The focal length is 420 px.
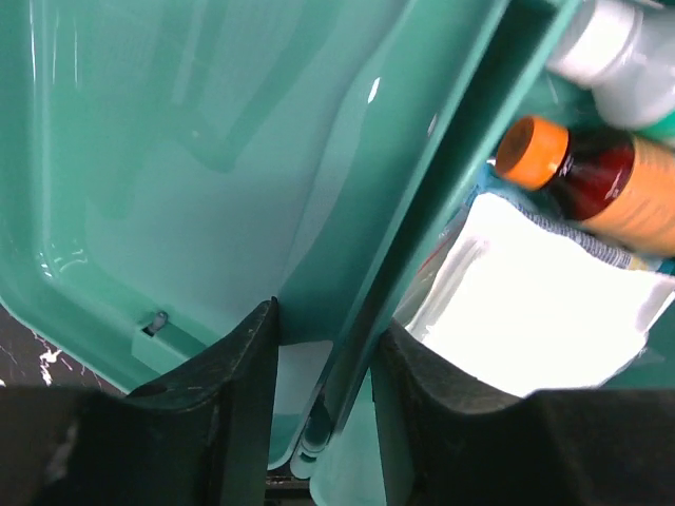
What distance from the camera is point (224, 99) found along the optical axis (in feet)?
0.521

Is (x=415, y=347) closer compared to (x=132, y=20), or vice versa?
(x=415, y=347)

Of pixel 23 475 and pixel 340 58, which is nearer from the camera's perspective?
pixel 23 475

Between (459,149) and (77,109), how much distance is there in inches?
6.84

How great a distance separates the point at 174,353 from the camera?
199mm

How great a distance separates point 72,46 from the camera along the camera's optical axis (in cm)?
17.5

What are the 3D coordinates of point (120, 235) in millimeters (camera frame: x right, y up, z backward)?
(-105, 10, -205)

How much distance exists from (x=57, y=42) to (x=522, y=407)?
0.221 metres

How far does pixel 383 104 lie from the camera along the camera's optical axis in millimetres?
121

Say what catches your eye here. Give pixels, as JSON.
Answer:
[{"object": "orange-capped brown bottle", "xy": [601, 185]}, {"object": "white packet", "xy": [538, 317]}, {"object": "white-capped bottle", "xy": [612, 54]}]

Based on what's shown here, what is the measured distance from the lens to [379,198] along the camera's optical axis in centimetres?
12.6

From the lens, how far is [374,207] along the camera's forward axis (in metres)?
0.127

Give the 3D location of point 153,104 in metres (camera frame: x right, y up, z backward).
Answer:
(-0.074, 0.063, -0.172)

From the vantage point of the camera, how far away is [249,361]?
89mm

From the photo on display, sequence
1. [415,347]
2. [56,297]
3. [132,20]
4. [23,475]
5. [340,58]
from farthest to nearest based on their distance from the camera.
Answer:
[56,297] → [132,20] → [340,58] → [415,347] → [23,475]

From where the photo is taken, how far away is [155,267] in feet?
0.664

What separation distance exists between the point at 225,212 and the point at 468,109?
0.104 metres

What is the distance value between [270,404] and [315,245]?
0.053 metres
